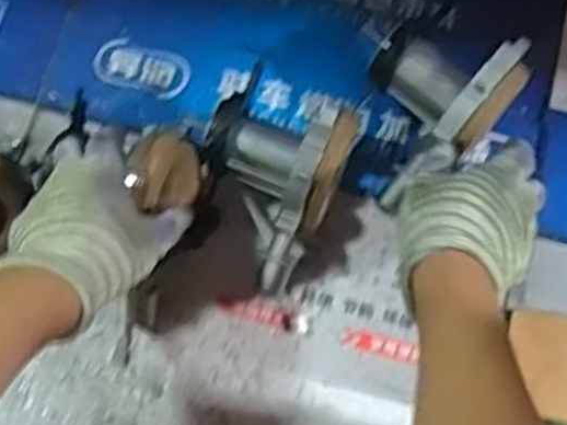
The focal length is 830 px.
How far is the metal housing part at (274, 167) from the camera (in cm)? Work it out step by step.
Endpoints: (346, 106), (259, 291)
Actual size ≈ 15.6 cm
Size in the image = √((346 - 259)² + (291 - 106)²) = 204 px
Depth = focal length × actual size / size in the image = 830 × 15.6 / 204 = 63.5 cm
